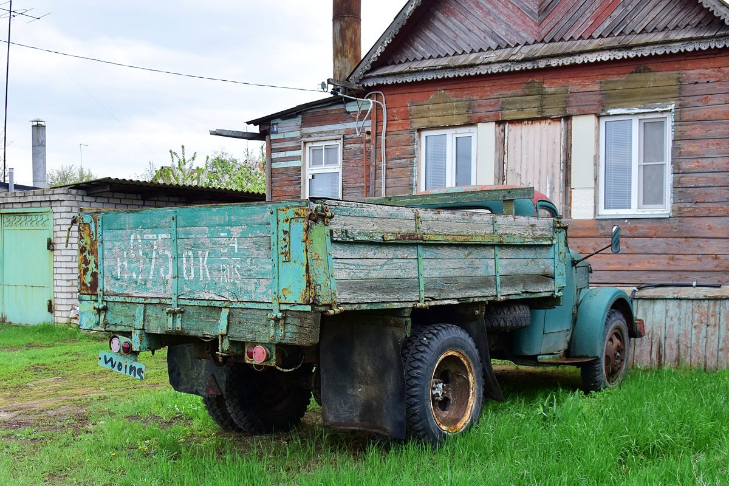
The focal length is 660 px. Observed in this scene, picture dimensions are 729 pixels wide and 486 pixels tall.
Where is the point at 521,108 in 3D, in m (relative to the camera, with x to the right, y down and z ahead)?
(2.38, -2.04, 10.05)

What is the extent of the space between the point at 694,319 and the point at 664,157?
2418 mm

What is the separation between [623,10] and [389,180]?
437cm

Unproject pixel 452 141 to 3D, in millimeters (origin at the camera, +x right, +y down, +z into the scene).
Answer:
(1423, -1649, 10758)

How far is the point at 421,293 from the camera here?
435 cm

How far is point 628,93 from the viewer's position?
927 cm

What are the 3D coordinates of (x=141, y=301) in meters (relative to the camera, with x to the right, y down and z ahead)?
(-1.49, 0.39, 4.43)

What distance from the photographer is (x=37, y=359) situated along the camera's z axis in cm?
941

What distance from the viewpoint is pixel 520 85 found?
1008cm

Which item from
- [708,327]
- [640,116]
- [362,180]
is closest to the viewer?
[708,327]

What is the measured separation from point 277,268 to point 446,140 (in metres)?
7.51

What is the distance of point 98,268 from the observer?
4.71 metres

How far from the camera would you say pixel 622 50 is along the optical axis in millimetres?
9211

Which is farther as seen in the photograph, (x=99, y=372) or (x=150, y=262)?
(x=99, y=372)

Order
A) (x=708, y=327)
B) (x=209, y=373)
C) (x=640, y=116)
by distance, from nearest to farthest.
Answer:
(x=209, y=373), (x=708, y=327), (x=640, y=116)

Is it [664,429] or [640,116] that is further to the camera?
[640,116]

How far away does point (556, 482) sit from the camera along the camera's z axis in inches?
148

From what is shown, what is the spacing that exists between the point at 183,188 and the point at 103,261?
866 centimetres

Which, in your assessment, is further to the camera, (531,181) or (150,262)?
(531,181)

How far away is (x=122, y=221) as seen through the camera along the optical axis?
15.1 feet

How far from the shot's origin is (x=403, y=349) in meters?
4.45

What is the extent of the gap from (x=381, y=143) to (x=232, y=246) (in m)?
7.56

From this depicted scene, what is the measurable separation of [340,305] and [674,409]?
3001 mm
